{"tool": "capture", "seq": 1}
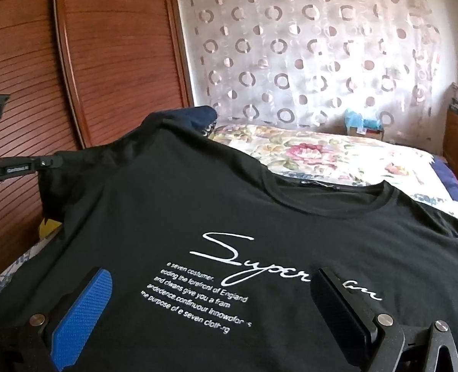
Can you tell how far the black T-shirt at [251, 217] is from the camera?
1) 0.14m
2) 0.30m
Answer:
2) 0.30m
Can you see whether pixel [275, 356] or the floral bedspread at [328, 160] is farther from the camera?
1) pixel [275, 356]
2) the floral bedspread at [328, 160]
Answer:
2) the floral bedspread at [328, 160]
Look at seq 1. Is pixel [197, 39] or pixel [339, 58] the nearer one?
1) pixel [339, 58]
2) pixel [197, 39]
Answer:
1) pixel [339, 58]
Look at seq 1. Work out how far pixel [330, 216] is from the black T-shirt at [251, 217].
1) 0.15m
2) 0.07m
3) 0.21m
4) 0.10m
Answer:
4) 0.10m
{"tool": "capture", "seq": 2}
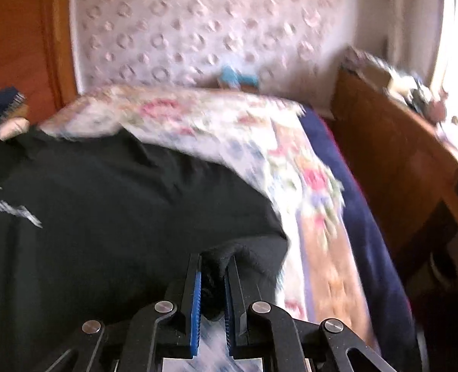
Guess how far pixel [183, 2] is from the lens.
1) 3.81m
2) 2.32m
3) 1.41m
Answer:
3) 1.41m
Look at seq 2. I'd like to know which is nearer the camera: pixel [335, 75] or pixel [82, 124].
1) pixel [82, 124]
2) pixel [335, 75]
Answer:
1) pixel [82, 124]
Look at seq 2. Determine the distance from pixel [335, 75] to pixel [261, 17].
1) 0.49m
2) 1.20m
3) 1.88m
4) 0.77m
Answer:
4) 0.77m
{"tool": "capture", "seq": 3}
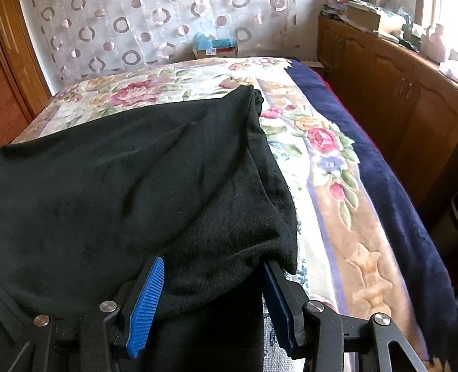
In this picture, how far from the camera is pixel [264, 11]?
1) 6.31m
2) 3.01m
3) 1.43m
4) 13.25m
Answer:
3) 1.43m
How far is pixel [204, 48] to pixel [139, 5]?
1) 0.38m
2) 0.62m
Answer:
2) 0.62m
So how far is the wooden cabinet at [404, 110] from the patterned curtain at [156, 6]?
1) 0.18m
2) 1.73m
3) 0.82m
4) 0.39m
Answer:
2) 1.73m
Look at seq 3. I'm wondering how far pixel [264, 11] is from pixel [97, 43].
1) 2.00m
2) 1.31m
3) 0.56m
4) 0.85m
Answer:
2) 1.31m
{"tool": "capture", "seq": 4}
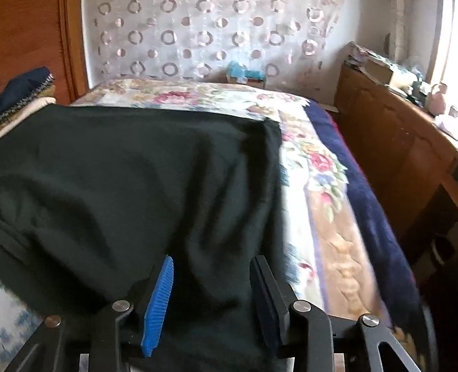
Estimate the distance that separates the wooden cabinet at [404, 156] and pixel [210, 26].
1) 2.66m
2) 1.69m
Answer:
2) 1.69m
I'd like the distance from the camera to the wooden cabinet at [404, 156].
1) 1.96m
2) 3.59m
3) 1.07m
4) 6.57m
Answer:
3) 1.07m
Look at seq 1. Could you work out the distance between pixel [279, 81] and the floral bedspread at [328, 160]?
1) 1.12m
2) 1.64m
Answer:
1) 1.12m
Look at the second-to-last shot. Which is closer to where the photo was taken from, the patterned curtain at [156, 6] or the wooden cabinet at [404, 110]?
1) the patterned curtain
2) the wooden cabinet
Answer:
2) the wooden cabinet
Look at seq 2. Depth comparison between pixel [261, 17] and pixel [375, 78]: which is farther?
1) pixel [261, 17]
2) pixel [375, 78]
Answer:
1) pixel [261, 17]
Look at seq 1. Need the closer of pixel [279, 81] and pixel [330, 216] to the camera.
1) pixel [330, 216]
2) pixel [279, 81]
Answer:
1) pixel [330, 216]
